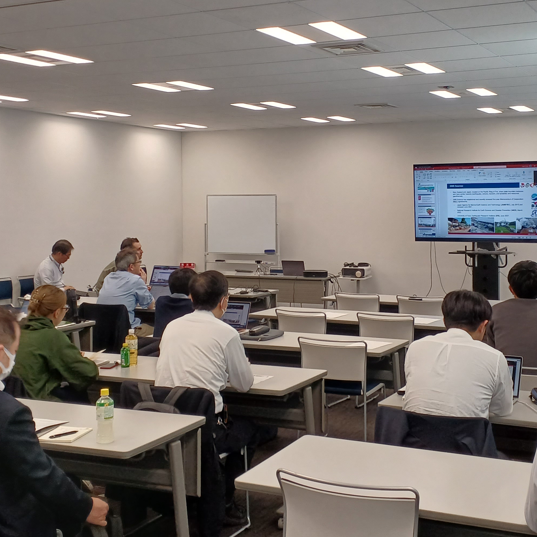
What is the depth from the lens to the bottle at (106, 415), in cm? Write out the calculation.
Edges: (104, 387), (104, 443)
Physical span parallel to the image plane ≈ 22.3 cm
Apparent span = 443 − 387 = 56 px
Focal length ≈ 870 px
Distance = focal length × physical span / apparent span = 870 × 22.3 / 56 = 346.4 cm
